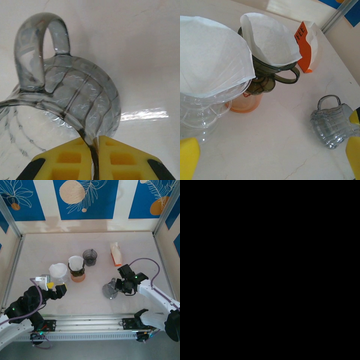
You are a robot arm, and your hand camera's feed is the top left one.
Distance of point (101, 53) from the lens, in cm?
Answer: 15.1 cm
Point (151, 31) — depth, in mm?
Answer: 132 mm
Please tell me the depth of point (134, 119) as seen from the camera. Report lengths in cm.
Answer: 16.0 cm
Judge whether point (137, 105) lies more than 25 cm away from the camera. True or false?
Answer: false
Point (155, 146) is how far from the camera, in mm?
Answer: 161 mm
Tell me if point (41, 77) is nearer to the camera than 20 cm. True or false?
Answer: true
